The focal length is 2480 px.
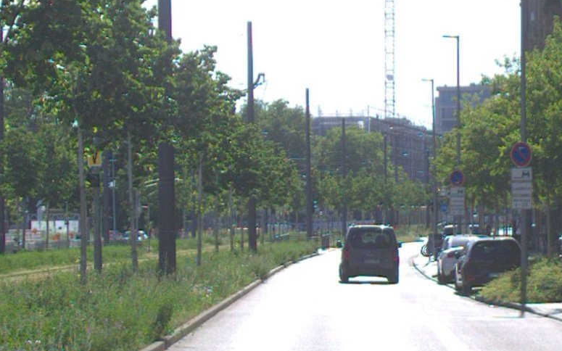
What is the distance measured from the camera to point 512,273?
63313 millimetres

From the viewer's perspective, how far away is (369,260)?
77.4 metres

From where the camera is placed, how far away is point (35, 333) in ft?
82.5

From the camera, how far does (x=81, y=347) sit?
79.3 feet

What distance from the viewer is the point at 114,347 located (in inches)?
956
